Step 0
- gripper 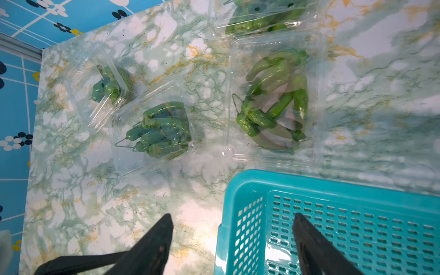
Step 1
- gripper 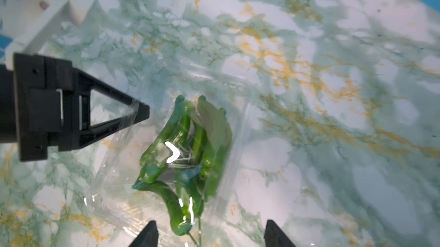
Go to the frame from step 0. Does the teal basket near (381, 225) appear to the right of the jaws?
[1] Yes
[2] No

[1] Yes

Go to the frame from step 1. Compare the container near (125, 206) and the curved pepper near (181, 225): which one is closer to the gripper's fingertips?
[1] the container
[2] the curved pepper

[2] the curved pepper

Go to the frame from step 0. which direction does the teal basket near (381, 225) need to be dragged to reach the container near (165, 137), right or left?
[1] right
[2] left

[2] left

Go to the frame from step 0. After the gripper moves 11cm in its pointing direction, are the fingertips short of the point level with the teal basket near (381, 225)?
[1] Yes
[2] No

[2] No

